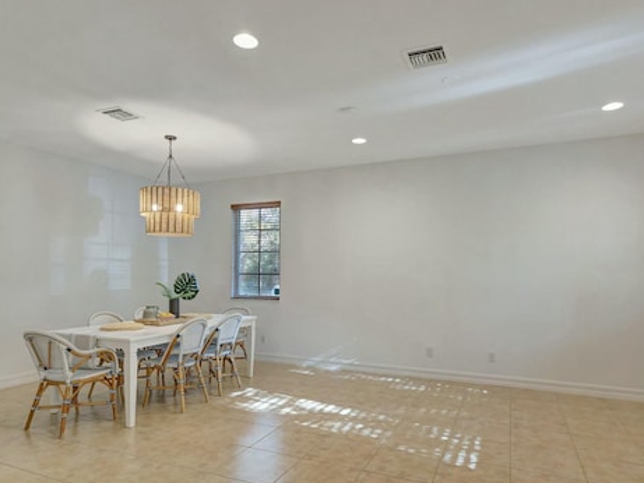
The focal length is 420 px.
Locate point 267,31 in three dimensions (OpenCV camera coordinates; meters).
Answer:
(-0.32, -1.24, 2.58)

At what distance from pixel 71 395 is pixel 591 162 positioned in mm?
5435

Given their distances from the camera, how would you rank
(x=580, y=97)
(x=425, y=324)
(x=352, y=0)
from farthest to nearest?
(x=425, y=324), (x=580, y=97), (x=352, y=0)

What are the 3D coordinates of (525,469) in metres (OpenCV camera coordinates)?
(1.34, 1.50, 2.67)

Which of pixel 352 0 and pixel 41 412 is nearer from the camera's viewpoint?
pixel 352 0

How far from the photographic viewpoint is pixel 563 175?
4615 mm

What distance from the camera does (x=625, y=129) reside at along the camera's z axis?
13.8 ft

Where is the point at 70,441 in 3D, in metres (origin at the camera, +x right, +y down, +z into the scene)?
(-1.89, 1.51, 3.14)

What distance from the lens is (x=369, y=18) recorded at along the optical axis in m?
2.45

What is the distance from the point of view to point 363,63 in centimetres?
296

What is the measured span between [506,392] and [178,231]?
386 centimetres

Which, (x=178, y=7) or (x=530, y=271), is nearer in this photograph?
(x=178, y=7)

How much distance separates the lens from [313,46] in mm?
2754

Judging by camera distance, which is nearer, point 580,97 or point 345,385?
point 580,97

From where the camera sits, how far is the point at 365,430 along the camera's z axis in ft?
11.1

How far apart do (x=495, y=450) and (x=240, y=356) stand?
155 inches

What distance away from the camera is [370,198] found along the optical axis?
18.4 ft

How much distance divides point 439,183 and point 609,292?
7.17ft

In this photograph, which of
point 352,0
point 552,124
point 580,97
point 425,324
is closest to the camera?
point 352,0

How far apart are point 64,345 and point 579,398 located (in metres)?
4.82

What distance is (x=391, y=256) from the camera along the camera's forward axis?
17.8ft

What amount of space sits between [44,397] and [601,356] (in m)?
5.79

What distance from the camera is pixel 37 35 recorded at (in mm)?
2661
